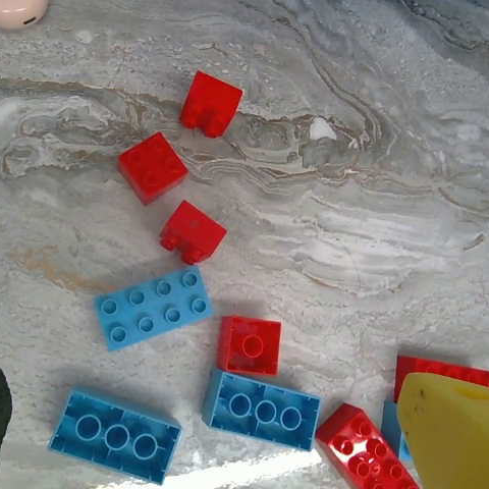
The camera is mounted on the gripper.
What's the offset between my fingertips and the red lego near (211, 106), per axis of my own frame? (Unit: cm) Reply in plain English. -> The red lego near (211, 106) is 0.7 cm right, 4.3 cm up and 19.0 cm forward.
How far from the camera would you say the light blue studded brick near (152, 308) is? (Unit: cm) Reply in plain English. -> The camera is 22.9 cm from the light blue studded brick near (152, 308).
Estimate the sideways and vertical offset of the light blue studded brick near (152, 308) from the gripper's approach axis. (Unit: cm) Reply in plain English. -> The alignment correction needed for the light blue studded brick near (152, 308) in gripper coordinates is 2.7 cm left and 6.0 cm down.
